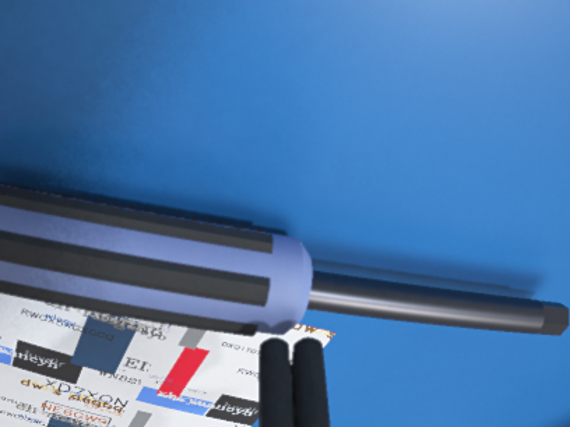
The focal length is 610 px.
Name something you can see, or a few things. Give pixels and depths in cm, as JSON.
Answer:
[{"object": "screwdriver", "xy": [192, 270], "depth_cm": 12.5}]

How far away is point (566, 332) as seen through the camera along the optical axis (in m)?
0.19

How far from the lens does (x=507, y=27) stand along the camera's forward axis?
11.4cm

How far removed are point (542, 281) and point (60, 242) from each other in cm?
13.0

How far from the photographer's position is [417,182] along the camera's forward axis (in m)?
0.14

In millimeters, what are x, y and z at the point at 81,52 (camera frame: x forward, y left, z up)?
(112, 40, 31)

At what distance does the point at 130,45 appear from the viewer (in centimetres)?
11.2

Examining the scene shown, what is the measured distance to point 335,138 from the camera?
130 mm

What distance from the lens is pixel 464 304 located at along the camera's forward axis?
14.7 centimetres

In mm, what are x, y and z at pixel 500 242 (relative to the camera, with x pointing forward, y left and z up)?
(154, -57, -8)

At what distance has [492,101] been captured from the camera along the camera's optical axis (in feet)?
0.41

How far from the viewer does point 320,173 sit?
13.6cm
